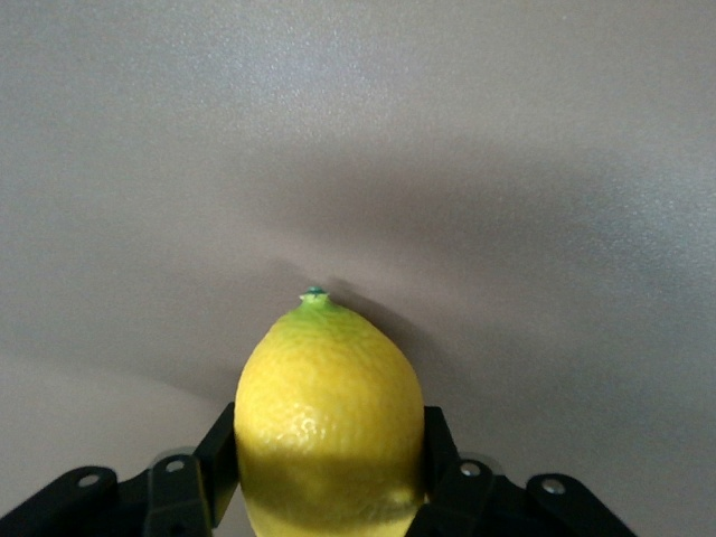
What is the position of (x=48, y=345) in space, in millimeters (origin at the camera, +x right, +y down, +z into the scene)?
(-124, 29, 170)

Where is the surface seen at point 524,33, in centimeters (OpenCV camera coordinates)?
(4.8, -7.1, 12.8)

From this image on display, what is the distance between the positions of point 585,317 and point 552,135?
63mm

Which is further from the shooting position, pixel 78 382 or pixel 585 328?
pixel 78 382

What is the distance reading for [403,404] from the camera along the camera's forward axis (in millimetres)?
126

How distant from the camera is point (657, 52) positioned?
0.415ft

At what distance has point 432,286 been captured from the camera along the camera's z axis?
0.498ft

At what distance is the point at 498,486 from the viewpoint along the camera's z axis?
10.8cm

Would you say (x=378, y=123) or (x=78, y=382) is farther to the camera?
(x=78, y=382)

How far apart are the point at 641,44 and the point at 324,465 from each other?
150 mm

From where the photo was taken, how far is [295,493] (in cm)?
11.4

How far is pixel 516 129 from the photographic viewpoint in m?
0.135

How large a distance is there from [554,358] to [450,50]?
11.0 cm

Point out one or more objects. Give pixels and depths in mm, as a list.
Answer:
- lemon [329,416]: 115 mm

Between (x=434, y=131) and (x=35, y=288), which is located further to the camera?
(x=35, y=288)

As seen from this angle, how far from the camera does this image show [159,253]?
0.156 metres

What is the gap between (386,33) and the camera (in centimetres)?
13.1

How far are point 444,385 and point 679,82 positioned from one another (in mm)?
122
